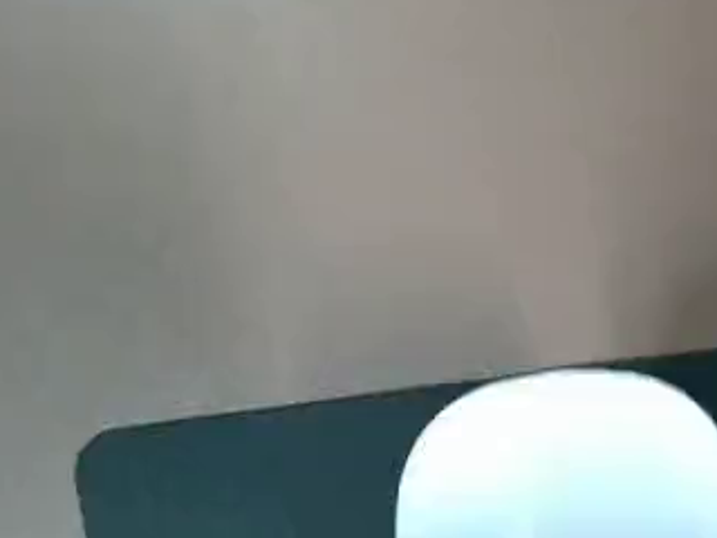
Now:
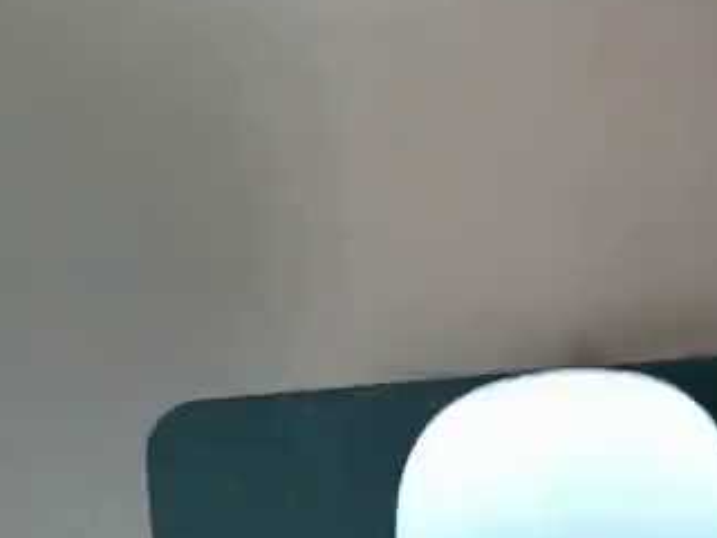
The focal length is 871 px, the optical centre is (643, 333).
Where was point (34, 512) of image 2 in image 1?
out of view
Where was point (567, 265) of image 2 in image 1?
[402, 314]
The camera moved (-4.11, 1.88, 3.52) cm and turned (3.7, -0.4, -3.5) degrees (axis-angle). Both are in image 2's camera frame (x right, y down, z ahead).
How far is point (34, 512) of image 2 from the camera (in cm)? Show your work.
In image 1: out of view, so can't triangulate
Depth by eye ~ 18.3 cm
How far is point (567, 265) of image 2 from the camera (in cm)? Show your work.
In image 1: (402, 314)
Lens distortion: small
Without the rotation = (402, 314) rotated by (-3.7, 0.4, 3.5) degrees = (408, 356)
Shift in x = 408 - 567 = -159 px
Pixels from centre = 408 - 643 = -235 px
Depth = (focal length * move right - pixels from centre * move ahead) / shift = (871 * (-4.11) - (-235) * 3.52) / (-159) = (-3579.81 - (-827.2)) / (-159) = -2752.61 / (-159) = 17.3 cm
